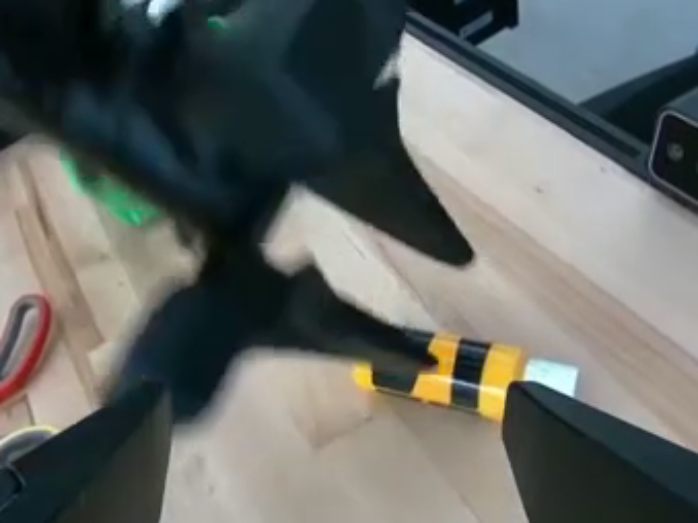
1. The spot at pixel x=538, y=235 — depth?
around 37.6 centimetres
2. Need depth of the spot at pixel x=682, y=334 from the camera.
around 32.2 centimetres
3. The spot at pixel x=682, y=334 and the spot at pixel x=540, y=151: distance?
around 14.3 centimetres
4. Tell me the distance between the spot at pixel x=501, y=491 and the spot at pixel x=598, y=186.
around 18.5 centimetres
